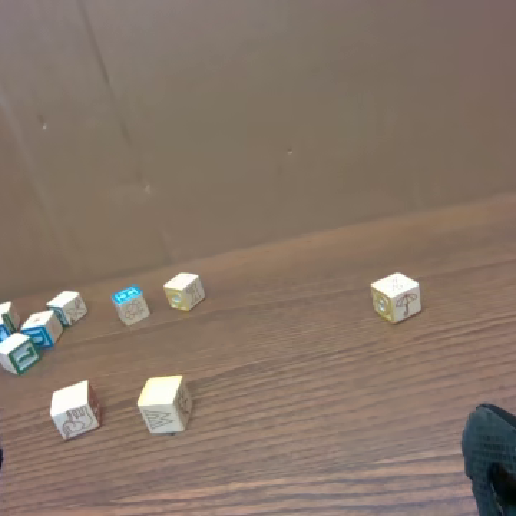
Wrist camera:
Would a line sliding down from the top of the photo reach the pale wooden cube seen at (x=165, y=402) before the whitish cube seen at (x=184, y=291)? No
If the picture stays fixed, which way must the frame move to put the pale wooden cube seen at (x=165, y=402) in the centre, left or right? Left
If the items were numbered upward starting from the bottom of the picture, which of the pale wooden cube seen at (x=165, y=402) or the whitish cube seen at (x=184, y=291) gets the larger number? The whitish cube
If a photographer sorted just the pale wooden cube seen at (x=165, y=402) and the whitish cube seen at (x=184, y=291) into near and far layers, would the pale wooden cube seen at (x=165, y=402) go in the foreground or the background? The foreground
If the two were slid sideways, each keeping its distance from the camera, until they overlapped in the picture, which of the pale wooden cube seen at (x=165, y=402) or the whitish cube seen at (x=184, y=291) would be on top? The pale wooden cube
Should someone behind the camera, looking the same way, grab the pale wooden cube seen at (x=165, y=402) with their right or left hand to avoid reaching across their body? Left
